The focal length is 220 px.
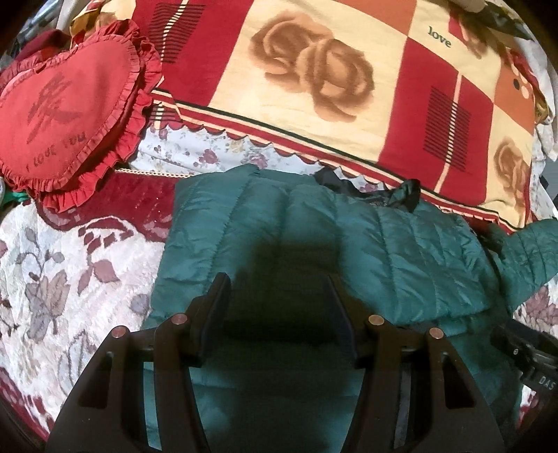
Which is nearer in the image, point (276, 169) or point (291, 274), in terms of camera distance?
point (291, 274)

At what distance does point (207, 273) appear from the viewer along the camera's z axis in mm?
153

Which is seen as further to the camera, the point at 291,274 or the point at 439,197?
the point at 439,197

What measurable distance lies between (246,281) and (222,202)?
0.268 ft

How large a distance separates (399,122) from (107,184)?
0.495 meters

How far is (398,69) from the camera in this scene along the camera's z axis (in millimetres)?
239

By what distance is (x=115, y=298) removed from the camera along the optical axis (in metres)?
0.172

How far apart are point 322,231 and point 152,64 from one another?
41.2cm

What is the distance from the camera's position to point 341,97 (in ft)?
0.879

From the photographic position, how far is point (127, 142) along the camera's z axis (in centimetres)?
28.5

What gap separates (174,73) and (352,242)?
1.175ft

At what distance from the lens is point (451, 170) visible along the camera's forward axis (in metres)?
0.288

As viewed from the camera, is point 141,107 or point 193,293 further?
point 141,107

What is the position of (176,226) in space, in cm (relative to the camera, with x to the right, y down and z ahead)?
(-9.0, -0.2, 18.1)

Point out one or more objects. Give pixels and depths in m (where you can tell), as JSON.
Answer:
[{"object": "teal quilted puffer jacket", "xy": [348, 244], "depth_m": 0.174}, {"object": "red heart-shaped frilled pillow", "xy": [66, 115]}]

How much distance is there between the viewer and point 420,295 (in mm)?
143

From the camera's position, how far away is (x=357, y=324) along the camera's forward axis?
7.6 cm

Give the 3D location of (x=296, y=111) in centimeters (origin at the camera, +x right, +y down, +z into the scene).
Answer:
(3.0, -17.0, 27.9)
